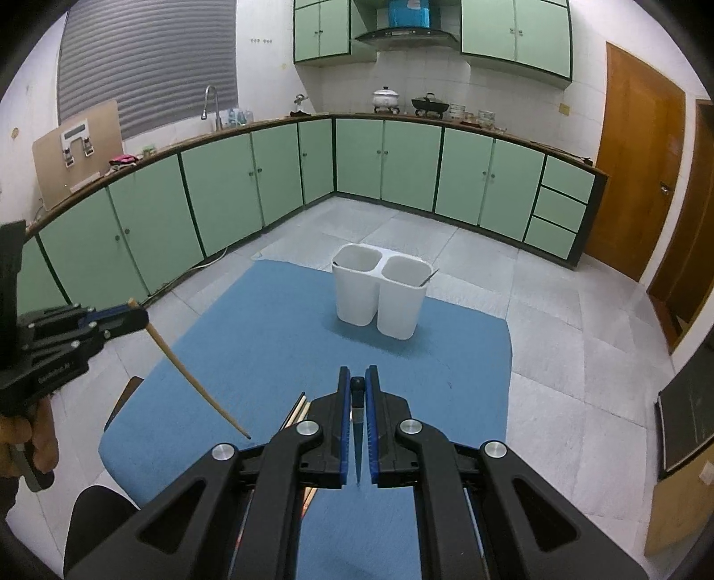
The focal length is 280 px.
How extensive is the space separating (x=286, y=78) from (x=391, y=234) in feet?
6.03

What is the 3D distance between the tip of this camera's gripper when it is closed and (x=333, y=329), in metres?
0.35

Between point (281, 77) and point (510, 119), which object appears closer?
point (510, 119)

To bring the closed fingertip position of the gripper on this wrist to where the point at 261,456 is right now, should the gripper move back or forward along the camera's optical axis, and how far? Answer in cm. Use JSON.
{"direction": "back", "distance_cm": 6.6}

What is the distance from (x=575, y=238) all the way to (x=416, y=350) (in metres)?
1.82

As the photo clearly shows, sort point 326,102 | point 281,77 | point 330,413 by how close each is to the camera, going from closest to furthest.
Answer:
point 330,413, point 281,77, point 326,102

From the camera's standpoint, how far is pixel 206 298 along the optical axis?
4.258 feet

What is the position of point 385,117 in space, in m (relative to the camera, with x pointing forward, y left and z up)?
(1.708, -0.217, 1.402)

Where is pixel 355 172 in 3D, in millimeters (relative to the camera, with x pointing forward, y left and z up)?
(2142, 8, 1113)

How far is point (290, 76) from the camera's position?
6.060 feet

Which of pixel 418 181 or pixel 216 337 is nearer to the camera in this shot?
pixel 216 337

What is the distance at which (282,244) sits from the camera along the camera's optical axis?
5.643 ft

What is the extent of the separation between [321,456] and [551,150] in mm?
1989

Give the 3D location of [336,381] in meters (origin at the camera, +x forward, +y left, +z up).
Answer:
(0.397, 0.031, -0.116)

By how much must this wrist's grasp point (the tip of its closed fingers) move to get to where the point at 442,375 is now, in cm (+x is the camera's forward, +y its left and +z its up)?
(27.3, -13.1, -7.6)

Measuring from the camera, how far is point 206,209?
1.36m

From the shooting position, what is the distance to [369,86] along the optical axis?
201.2 cm

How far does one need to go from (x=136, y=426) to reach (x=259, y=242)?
159.8cm

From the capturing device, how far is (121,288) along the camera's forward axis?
1038mm

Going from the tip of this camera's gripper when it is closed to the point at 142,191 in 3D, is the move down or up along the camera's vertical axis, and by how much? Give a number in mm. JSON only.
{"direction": "up", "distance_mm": 595}

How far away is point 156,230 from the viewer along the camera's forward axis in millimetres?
1133

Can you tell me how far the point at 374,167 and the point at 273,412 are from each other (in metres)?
2.11

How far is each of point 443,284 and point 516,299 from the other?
0.42 metres

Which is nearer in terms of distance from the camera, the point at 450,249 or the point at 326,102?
the point at 450,249

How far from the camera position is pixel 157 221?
1.11 metres

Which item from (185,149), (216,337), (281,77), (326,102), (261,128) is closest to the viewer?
(216,337)

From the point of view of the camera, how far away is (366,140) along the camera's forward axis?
6.255ft
